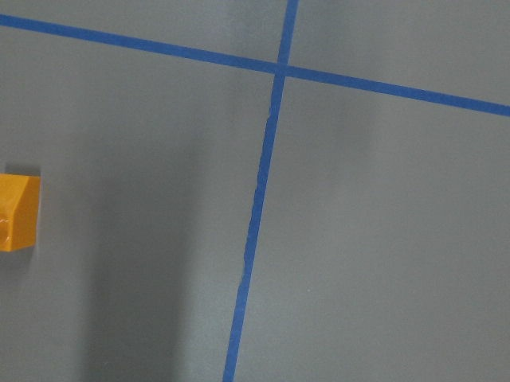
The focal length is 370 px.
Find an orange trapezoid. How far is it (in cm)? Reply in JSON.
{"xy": [17, 213], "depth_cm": 30.7}
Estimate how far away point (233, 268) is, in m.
0.35
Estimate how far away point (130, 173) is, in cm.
34.0
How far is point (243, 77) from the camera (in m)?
0.34
